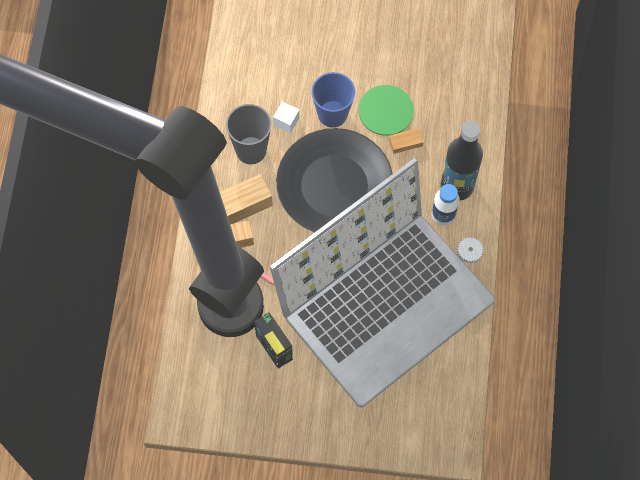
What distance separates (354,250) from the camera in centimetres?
242.8

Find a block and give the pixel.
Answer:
[406,140]

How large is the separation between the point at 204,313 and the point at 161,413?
0.594 feet

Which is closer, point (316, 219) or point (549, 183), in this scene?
point (316, 219)

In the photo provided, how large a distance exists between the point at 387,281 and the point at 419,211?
13.6 cm

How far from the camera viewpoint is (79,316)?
2915 millimetres

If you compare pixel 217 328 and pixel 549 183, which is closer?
pixel 217 328

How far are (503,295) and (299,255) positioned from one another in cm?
112.2

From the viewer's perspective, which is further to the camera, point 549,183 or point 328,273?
point 549,183

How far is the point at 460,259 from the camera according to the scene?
8.140 ft

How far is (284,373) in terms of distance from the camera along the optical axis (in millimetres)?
2417

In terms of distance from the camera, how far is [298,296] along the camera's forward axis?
2.410m

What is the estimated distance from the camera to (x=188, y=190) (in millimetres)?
1901

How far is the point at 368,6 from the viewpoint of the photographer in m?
2.672

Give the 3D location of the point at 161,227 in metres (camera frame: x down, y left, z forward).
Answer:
(-0.029, 0.373, 3.380)

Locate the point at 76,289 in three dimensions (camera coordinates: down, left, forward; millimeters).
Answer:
(98, 484, 2855)

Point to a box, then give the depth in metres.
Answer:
[273, 340], 2.348 metres

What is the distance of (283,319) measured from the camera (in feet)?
8.043

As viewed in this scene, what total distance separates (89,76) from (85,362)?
2.090ft
